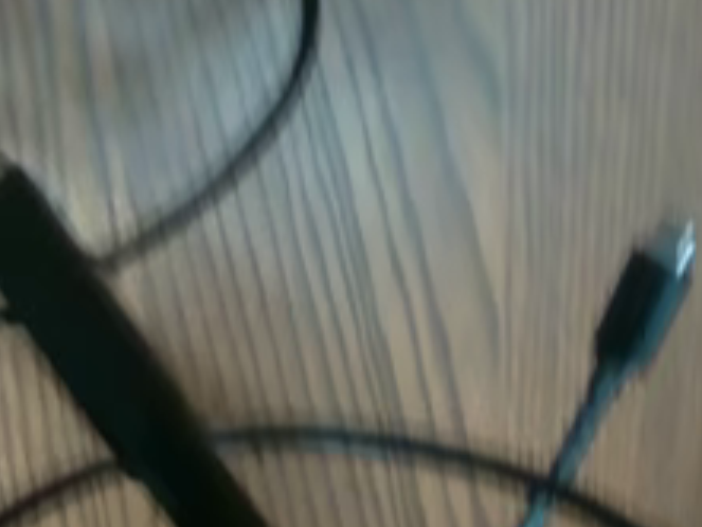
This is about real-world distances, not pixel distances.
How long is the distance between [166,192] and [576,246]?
0.141 meters

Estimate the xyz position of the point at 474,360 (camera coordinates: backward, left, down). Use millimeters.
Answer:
(-368, -43, 34)

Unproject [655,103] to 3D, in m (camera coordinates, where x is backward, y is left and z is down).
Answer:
(-0.342, -0.099, -0.052)

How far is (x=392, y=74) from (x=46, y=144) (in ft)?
0.348

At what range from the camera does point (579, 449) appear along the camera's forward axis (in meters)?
0.396

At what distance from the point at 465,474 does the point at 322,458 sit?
0.057 m

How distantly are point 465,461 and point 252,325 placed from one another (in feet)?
0.335

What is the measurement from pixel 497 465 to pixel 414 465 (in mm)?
33

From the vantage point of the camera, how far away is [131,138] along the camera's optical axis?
1.001 feet

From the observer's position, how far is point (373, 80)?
31.6 centimetres

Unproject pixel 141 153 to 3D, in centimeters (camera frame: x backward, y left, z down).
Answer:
(-30.7, 6.3, -3.3)

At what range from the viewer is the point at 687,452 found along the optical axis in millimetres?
410

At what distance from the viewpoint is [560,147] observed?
1.119 feet

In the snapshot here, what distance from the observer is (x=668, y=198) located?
35.9 cm

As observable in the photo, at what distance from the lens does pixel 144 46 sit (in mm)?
295

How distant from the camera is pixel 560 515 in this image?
0.408 meters

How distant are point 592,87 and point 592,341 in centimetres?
9.5

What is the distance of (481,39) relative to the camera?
31.9cm
